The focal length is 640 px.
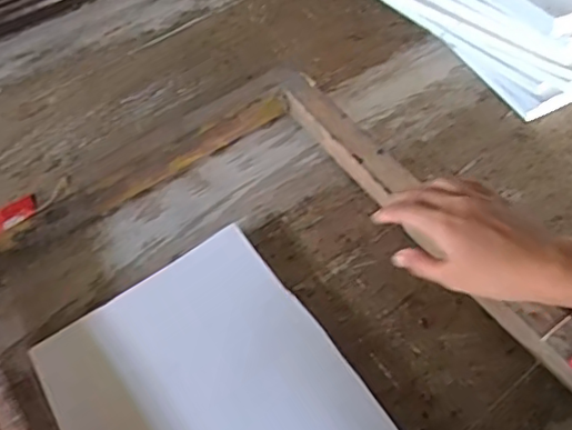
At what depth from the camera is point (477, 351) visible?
0.52 metres

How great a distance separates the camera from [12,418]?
0.57 meters

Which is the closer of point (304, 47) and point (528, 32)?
point (528, 32)

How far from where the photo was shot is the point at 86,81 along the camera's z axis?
2.672 ft

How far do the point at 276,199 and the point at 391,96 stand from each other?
0.606 feet

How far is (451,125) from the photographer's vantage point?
66.8 cm

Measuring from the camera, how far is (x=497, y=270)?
41.1 centimetres

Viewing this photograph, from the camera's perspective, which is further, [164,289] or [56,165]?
[56,165]

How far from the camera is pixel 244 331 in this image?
56.4 centimetres

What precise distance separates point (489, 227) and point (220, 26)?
1.772 ft

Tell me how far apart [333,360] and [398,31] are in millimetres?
424

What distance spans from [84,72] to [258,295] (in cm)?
41.0

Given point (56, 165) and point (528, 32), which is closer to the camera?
point (528, 32)

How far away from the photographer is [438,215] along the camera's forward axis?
1.439 feet

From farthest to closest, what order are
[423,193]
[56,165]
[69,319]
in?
1. [56,165]
2. [69,319]
3. [423,193]

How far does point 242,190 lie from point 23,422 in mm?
260

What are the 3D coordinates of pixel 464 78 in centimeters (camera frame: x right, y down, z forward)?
(20.3, -15.5, 70.0)

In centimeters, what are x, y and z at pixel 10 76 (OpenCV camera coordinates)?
(-32.7, -17.2, 83.5)

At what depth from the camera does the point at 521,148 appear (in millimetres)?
627

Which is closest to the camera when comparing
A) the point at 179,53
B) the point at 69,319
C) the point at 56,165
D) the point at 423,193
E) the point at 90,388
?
the point at 423,193

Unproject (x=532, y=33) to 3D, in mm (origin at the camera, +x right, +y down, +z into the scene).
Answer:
(234, -172, 570)

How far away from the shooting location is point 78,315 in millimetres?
627

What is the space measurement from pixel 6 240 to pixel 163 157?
0.15 meters
